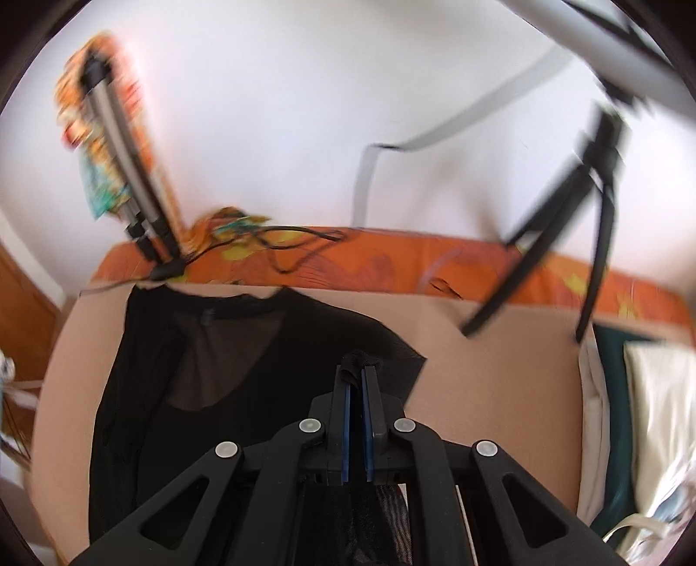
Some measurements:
Operator: Is the distance from the camera to the spot at pixel (496, 356) smaller than the distance from the camera to the orange floral cover at (435, 266)? Answer yes or no.
Robot: yes
Operator: The black garment at (183, 392) or the spot at pixel (200, 183), farther from camera?
Robot: the spot at pixel (200, 183)
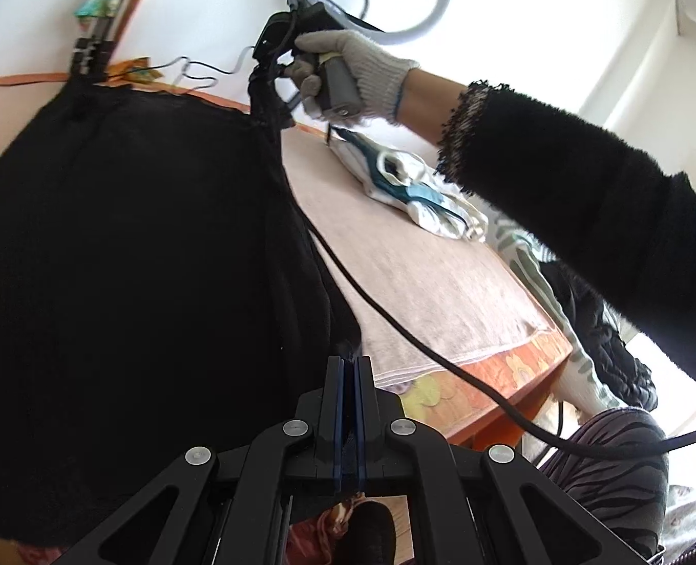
Operator: Is the distance from the camera to the spot at pixel (288, 465) smaller than the distance from the camera to the beige towel at (437, 272)? Answer yes or no.
Robot: yes
Operator: The spot at pixel (160, 406) or the spot at pixel (172, 223), farther from camera?
Robot: the spot at pixel (172, 223)
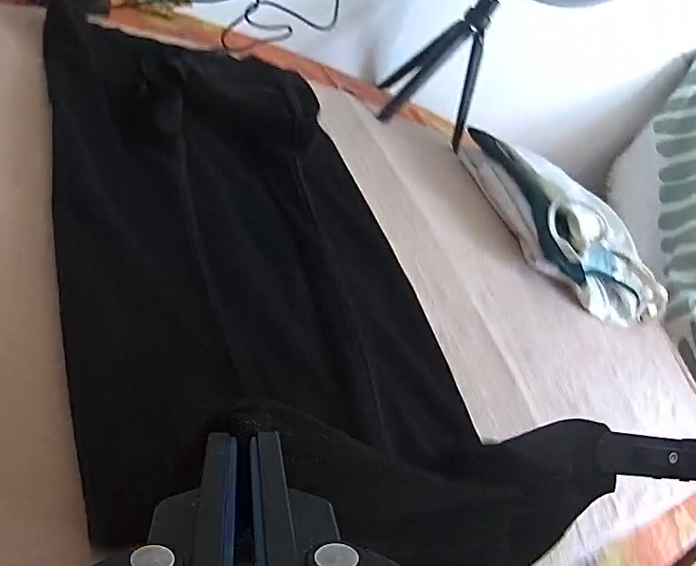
Operator: Is the distance from the camera to the black garment at (218, 266) smaller than the distance from the camera to the spot at pixel (607, 52)? Answer yes or no.
Robot: yes
Operator: The spot at pixel (539, 387) or the spot at pixel (112, 164), farther from camera?
Robot: the spot at pixel (539, 387)
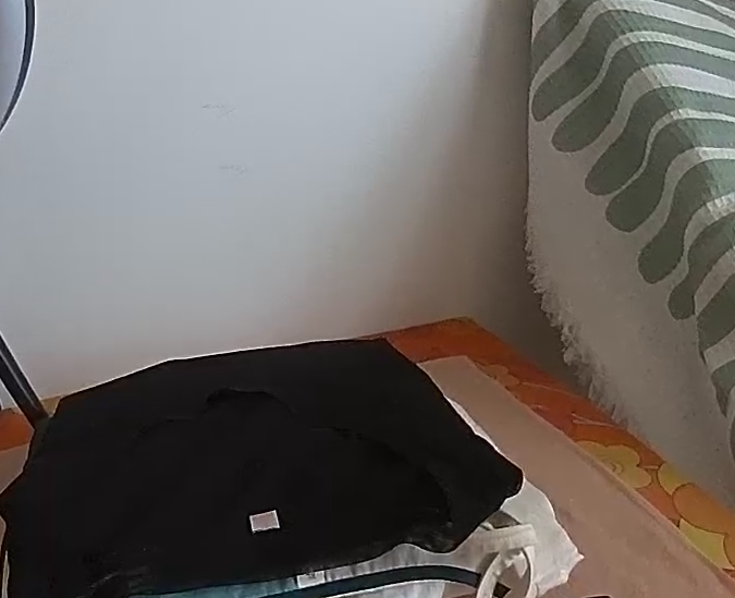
Operator: Is the distance from the camera to the spot at pixel (720, 161) smaller than the distance from the camera to the spot at pixel (243, 587)? Answer yes or no.
Robot: no
Operator: The spot at pixel (333, 5) or the spot at pixel (200, 471), farther from camera?
Robot: the spot at pixel (333, 5)
